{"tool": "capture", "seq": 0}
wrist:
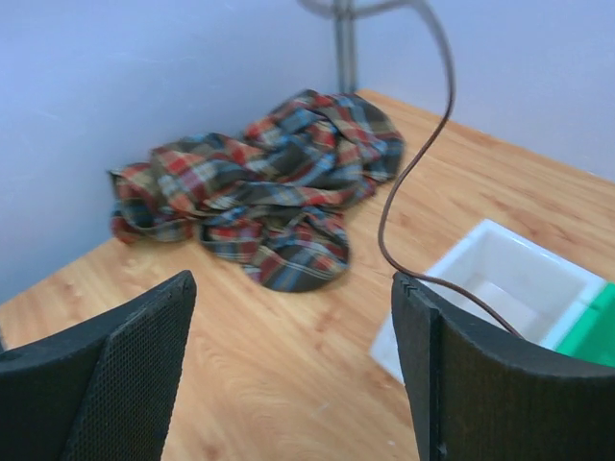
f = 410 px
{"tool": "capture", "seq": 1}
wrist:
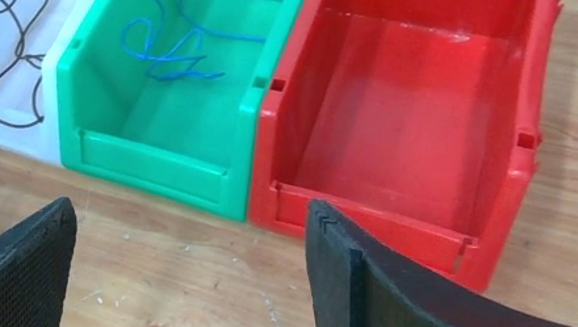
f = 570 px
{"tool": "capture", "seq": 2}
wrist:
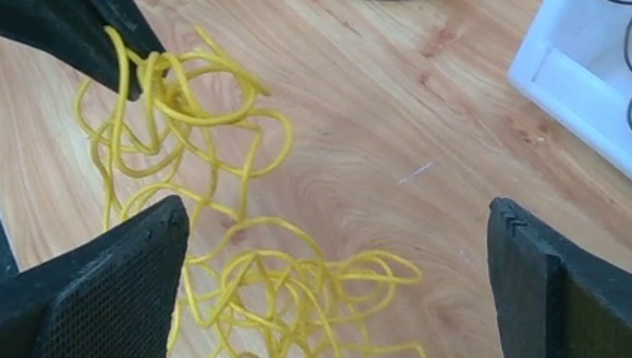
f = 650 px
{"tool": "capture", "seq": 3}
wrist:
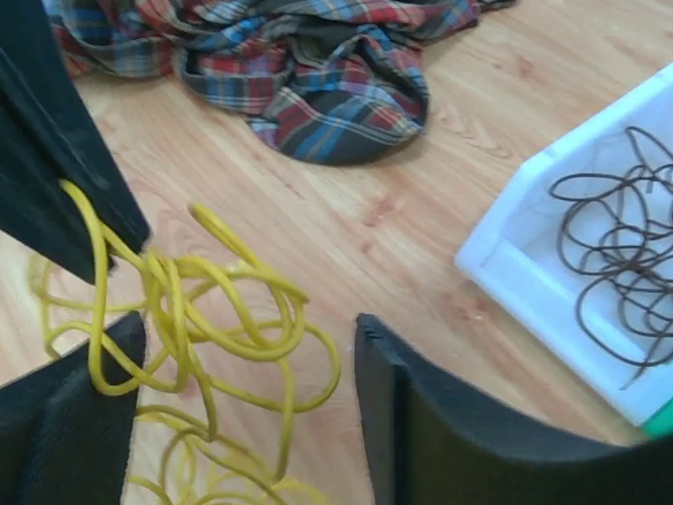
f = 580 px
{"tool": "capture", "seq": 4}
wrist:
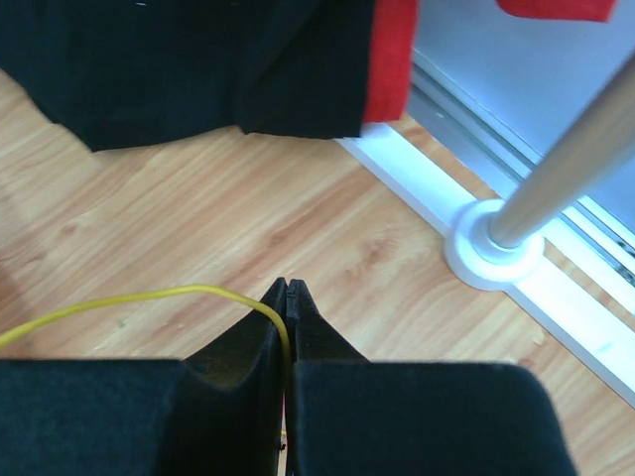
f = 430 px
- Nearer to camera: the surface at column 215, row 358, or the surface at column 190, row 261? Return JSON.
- {"result": "surface at column 215, row 358"}
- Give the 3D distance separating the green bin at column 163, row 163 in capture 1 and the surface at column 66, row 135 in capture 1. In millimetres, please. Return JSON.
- {"result_mm": 64}
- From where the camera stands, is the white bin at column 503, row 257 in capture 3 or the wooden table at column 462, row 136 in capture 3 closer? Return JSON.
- {"result": "white bin"}
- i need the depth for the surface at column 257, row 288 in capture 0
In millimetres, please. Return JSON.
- {"result_mm": 501}
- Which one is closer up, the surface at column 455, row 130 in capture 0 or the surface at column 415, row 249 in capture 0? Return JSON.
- {"result": "surface at column 415, row 249 in capture 0"}
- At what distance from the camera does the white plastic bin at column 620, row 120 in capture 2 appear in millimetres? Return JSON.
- {"result_mm": 282}
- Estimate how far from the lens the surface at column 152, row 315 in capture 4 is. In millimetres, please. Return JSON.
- {"result_mm": 296}
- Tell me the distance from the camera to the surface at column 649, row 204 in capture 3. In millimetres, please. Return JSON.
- {"result_mm": 374}
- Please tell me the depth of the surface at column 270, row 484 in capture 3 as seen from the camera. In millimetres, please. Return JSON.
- {"result_mm": 293}
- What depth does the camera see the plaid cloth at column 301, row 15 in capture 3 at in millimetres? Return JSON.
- {"result_mm": 415}
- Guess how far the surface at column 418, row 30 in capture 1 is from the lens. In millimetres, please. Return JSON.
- {"result_mm": 378}
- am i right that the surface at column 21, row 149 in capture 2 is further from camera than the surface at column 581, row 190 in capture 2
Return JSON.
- {"result": true}
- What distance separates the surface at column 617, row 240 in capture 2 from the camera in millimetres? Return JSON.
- {"result_mm": 297}
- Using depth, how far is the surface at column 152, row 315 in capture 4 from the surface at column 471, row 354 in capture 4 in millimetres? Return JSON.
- {"result_mm": 218}
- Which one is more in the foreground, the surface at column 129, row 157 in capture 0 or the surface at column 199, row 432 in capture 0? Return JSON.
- {"result": "surface at column 199, row 432 in capture 0"}
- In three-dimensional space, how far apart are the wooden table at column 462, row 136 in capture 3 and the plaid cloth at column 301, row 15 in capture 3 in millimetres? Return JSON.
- {"result_mm": 145}
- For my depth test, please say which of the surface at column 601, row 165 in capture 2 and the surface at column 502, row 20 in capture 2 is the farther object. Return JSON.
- {"result": "surface at column 502, row 20 in capture 2"}
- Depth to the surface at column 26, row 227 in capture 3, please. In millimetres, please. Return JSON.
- {"result_mm": 102}
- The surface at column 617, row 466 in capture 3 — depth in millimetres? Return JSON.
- {"result_mm": 44}
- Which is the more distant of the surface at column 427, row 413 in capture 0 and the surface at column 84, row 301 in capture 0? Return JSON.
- {"result": "surface at column 84, row 301 in capture 0"}
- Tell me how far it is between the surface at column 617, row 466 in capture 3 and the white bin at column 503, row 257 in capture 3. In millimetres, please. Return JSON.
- {"result_mm": 285}
